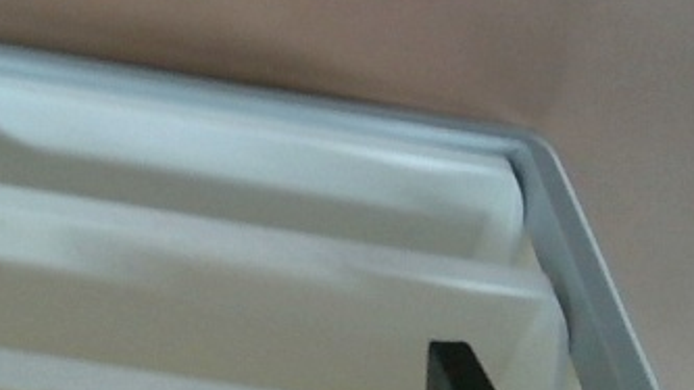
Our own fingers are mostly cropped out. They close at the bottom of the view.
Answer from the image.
**Question:** In order to align with the white divider at x=36, y=134, should the arm translate left or right? Answer in a sentence.
**Answer:** Relative to the end effector, the white divider at x=36, y=134 falls on the left.

**Question:** Can you tell how far the white divider at x=36, y=134 is from the camera? (in metres) Roughly is fine. Answer in a sentence.
**Answer:** The camera is separated from the white divider at x=36, y=134 by 0.34 m.

